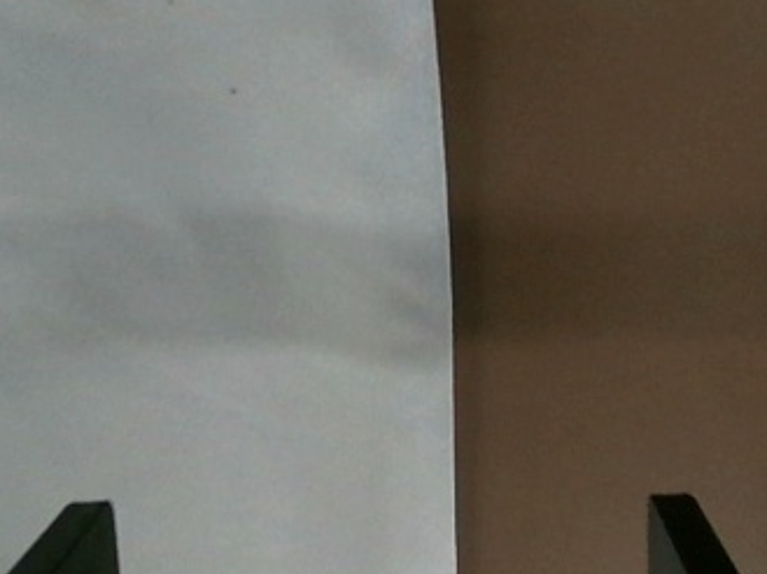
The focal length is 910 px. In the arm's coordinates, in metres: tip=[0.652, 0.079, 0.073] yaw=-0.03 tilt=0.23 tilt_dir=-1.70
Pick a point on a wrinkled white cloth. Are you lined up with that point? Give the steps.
Wrinkled white cloth: at (71, 206)
Going straight down, the gripper lands at: (407, 314)
Gap right in the image ~ -0.083 m
Gap up in the image ~ 0.031 m
Image right, in the arm's axes = (cos(yaw), sin(yaw)) = (cos(-0.03), sin(-0.03)) = (1.000, -0.030)
Image up, in the arm's axes = (-sin(yaw), cos(yaw)) = (0.030, 1.000)
Move = gap right * image right + gap up * image up = -0.083 * (1.000, -0.030) + 0.031 * (0.030, 1.000) = (-0.082, 0.033) m
New position = tip + move = (0.652, 0.079) + (-0.082, 0.033) = (0.570, 0.112) m
Length of the move = sqrt((-0.082)**2 + 0.033**2) = 0.088 m
Lined up (within 0.02 m)? 0.088 >= 0.02, so no
